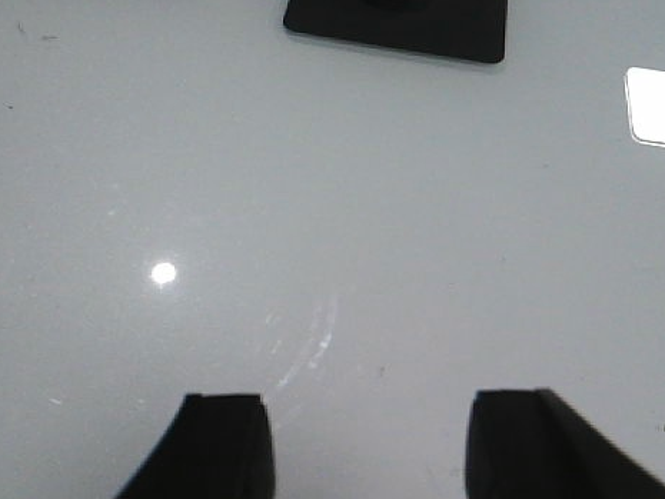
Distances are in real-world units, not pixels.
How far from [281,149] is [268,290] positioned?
10.5 centimetres

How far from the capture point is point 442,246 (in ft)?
1.37

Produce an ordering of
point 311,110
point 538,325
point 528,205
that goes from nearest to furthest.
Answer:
point 538,325
point 528,205
point 311,110

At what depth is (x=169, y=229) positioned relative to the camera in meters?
0.41

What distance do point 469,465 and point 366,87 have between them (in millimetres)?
406

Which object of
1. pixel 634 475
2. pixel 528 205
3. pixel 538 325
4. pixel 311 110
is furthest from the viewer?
pixel 311 110

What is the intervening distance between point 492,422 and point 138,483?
0.164 ft

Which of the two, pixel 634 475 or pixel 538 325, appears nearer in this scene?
pixel 634 475

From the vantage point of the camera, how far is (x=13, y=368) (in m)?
0.36

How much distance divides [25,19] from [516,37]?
35.4cm

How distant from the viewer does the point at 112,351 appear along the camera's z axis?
369mm

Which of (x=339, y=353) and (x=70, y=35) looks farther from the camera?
(x=70, y=35)

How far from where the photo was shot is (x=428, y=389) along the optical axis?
36.7 cm

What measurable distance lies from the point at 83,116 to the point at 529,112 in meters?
0.30

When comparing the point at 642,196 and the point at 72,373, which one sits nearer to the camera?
the point at 72,373

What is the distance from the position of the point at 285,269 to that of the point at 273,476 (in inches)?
11.54

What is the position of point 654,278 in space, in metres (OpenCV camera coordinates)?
(0.191, 0.017, 0.414)

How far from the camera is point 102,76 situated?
479 mm

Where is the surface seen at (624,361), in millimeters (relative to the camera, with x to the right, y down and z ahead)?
(160, 61, 382)

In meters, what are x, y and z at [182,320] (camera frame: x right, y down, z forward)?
(-0.081, 0.038, 0.381)

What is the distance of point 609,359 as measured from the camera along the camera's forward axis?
1.254ft

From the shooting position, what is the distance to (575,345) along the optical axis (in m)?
0.39

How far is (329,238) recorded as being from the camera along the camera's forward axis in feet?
1.37
